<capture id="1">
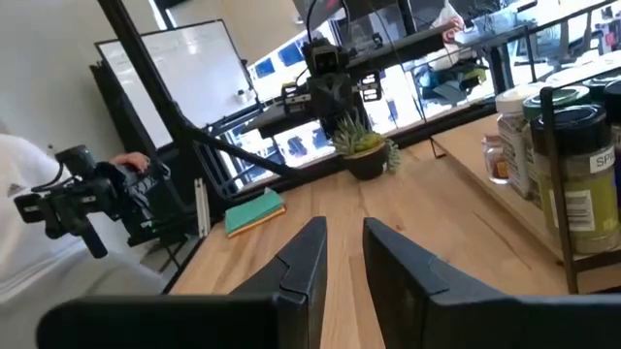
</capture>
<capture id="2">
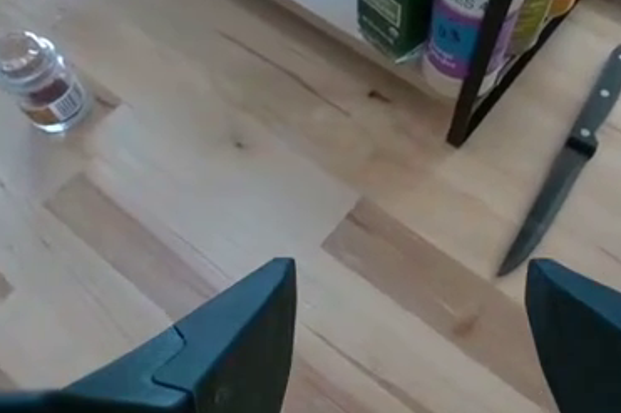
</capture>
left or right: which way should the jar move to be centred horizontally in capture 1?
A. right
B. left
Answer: B
